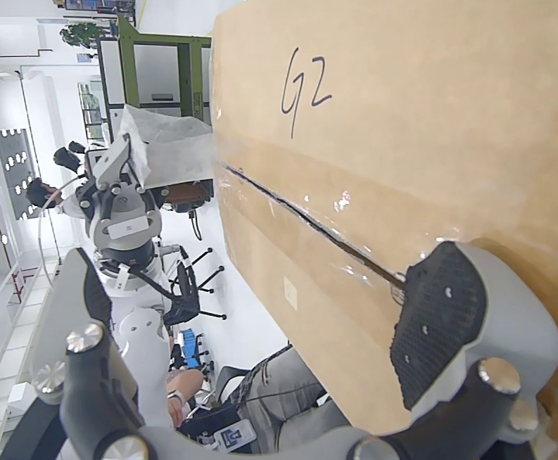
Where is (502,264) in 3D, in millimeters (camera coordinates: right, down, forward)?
(55, 9, 83)

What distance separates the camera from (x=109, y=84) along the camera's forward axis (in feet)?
5.448

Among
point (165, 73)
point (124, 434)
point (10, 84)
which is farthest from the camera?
point (10, 84)

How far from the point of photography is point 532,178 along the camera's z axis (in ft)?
0.254

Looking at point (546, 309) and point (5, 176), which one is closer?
point (546, 309)

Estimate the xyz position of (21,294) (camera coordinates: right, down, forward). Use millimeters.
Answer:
(-4650, 1167, 5690)

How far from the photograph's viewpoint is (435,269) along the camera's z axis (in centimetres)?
9.0

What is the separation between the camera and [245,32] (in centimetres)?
21.0

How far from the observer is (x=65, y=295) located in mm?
92

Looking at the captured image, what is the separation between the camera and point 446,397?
2.83 inches

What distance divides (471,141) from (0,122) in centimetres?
735.2

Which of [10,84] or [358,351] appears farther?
[10,84]

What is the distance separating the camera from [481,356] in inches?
2.84

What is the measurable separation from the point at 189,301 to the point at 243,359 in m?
1.024

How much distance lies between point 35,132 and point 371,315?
6.956m

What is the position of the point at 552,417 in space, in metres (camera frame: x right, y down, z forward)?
(0.069, 0.047, 0.080)

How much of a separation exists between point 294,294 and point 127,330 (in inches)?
11.15

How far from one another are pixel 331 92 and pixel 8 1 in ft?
20.438

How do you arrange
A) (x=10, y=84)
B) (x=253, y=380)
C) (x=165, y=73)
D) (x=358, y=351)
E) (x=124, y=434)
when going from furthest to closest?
(x=10, y=84)
(x=165, y=73)
(x=253, y=380)
(x=358, y=351)
(x=124, y=434)

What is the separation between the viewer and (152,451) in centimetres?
5.7

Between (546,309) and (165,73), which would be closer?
(546,309)

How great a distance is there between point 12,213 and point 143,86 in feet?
18.782

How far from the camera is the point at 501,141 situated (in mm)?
86
